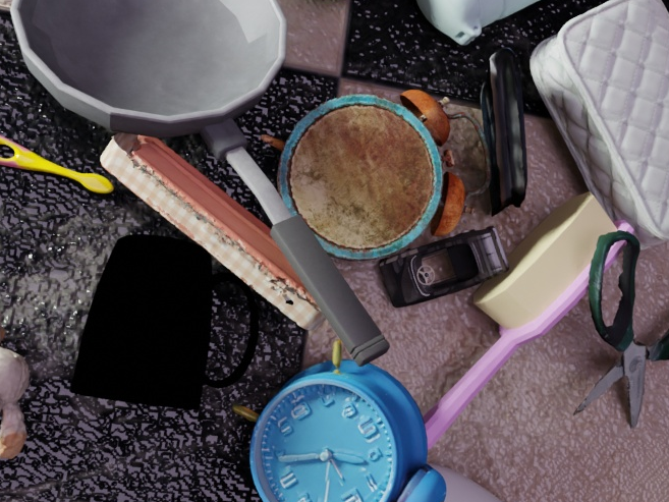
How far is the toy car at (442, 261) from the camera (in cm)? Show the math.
Edge pixels: (383, 286), (503, 248)
Actual size across the line of sight ≈ 9.2 cm
Size in the image = sqrt((503 - 383)^2 + (286 - 248)^2) = 126 px
Focal length ≈ 930 px
Depth = focal length * actual size / size in the image = 930 * 9.2 / 126 = 67.9 cm
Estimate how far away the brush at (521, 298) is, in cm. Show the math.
Edge pixels: (628, 223), (425, 427)
Actual size across the line of sight ≈ 21.0 cm
Size in the image = sqrt((628 - 425)^2 + (427 - 223)^2) = 288 px
Depth = focal length * actual size / size in the image = 930 * 21.0 / 288 = 67.8 cm
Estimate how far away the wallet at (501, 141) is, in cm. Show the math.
Edge pixels: (498, 49), (510, 206)
Actual size across the line of sight ≈ 11.7 cm
Size in the image = sqrt((510 - 498)^2 + (206 - 49)^2) = 157 px
Depth = focal length * actual size / size in the image = 930 * 11.7 / 157 = 69.3 cm
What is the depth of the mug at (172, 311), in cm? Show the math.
Edge pixels: (82, 331), (259, 330)
Actual size across the line of sight ≈ 11.6 cm
Size in the image = sqrt((259 - 82)^2 + (331 - 330)^2) = 177 px
Depth = focal length * actual size / size in the image = 930 * 11.6 / 177 = 60.9 cm
